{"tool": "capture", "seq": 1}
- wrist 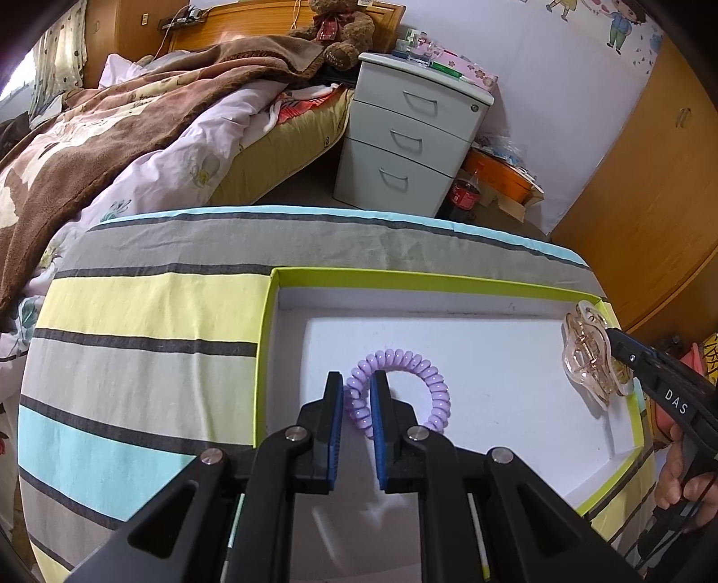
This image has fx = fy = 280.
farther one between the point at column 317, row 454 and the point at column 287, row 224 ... The point at column 287, row 224
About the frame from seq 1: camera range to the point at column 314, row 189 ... 1003 mm
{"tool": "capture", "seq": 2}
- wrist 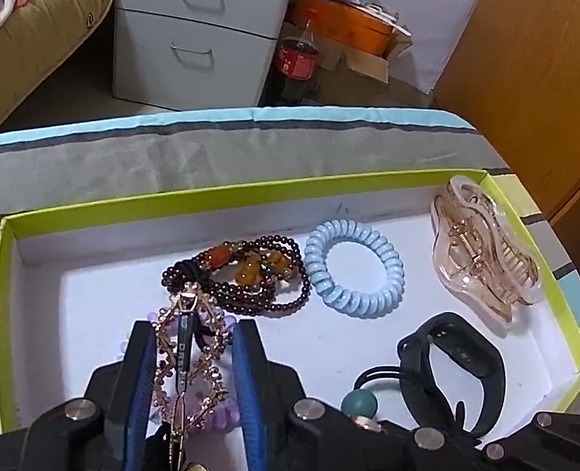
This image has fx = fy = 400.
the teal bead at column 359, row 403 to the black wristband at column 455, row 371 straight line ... 77 mm
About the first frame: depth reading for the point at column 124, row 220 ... 160 mm
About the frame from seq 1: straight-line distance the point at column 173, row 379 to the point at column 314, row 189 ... 1022 mm
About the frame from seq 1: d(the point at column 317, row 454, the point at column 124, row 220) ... 232 mm
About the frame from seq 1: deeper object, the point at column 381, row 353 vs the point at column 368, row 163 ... The point at column 368, row 163
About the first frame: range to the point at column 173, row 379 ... 114 mm
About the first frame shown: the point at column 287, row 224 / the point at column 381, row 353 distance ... 112 mm
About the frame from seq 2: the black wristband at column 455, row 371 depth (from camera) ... 185 mm
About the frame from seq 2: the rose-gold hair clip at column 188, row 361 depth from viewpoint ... 127 mm
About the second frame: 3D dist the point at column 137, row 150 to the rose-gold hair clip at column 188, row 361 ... 124 mm
